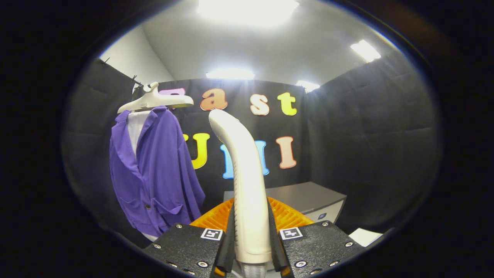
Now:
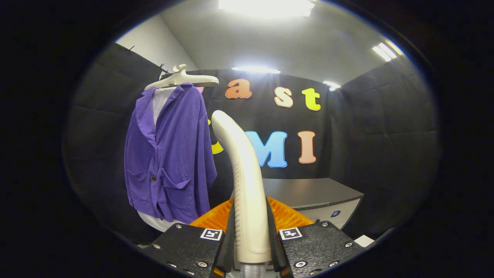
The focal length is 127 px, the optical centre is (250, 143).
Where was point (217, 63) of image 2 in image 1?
[192, 72]
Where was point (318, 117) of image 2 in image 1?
[295, 122]
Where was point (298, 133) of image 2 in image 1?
[277, 140]
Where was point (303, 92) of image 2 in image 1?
[279, 97]
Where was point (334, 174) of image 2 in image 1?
[315, 177]
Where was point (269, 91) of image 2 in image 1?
[245, 100]
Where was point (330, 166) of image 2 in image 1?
[311, 170]
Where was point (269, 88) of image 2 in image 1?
[244, 97]
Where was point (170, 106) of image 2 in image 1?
[147, 135]
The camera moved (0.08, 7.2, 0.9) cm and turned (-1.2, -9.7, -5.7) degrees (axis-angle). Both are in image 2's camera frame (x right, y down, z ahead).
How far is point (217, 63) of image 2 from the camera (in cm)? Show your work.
In image 1: (192, 72)
Lens distortion: too large to triangulate
Estimated depth ~ 250.9 cm
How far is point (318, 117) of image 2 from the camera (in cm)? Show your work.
In image 1: (295, 122)
Lens distortion: too large to triangulate
Estimated depth ~ 100.0 cm
